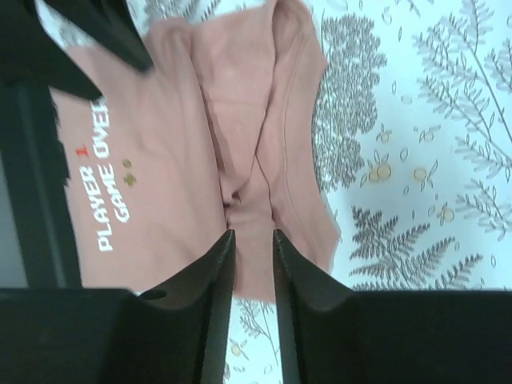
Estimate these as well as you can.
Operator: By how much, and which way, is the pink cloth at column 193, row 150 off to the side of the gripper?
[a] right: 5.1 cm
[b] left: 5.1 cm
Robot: [b]
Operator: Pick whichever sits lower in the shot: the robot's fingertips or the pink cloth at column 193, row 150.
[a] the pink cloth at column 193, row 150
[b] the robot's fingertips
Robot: [b]
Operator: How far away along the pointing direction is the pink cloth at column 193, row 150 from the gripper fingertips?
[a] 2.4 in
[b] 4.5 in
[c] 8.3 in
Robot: [b]
